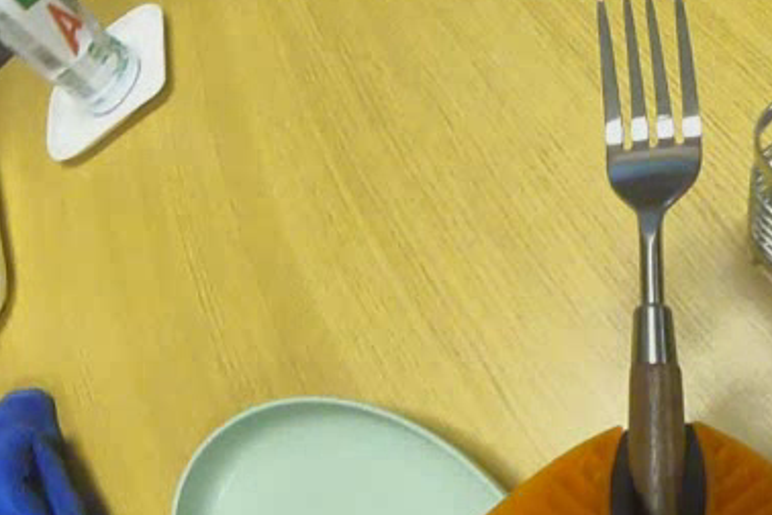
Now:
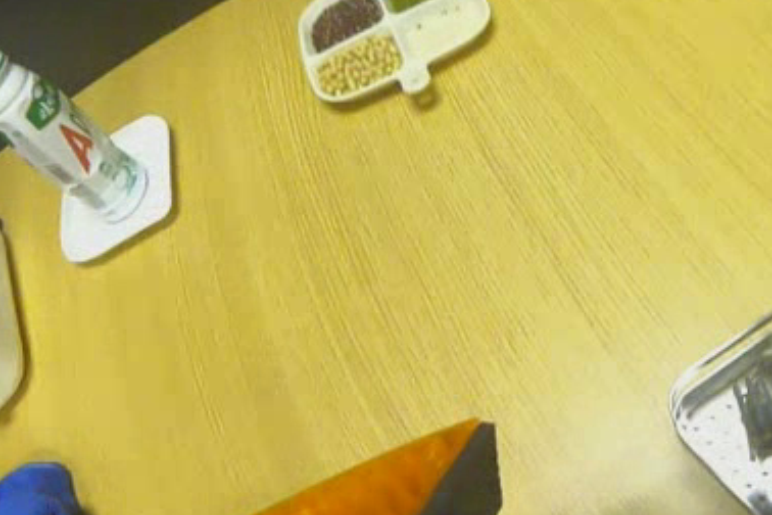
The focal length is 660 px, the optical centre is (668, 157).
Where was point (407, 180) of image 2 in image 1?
[420, 15]
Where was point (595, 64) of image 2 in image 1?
out of view
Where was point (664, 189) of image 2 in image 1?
out of view
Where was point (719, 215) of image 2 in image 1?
[762, 19]
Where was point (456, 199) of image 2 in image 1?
[476, 26]
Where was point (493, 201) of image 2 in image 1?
[516, 23]
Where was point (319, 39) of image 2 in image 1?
out of view
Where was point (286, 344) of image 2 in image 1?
[289, 195]
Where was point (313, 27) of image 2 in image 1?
out of view
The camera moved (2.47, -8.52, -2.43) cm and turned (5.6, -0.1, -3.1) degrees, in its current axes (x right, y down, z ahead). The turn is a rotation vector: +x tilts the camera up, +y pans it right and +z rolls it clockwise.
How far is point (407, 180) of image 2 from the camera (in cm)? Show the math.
Match in image 1: (420, 15)
Lens distortion: too large to triangulate
Depth by eye: about 39.8 cm
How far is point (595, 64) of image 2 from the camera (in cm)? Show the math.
Match in image 1: out of view, so can't triangulate
Depth by eye: about 44.7 cm
